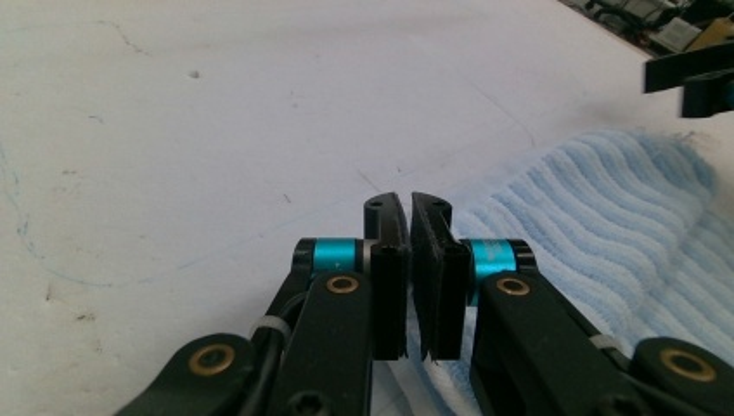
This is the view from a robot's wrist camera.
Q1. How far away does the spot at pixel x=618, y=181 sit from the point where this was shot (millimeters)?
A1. 224

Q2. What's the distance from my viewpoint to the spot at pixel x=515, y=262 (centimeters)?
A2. 8.1

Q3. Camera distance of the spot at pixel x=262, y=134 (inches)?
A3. 7.7

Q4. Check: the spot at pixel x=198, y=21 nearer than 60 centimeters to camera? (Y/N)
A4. Y.

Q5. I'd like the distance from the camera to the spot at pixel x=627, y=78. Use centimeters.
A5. 39.8

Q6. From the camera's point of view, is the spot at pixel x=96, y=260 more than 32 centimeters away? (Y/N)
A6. N.

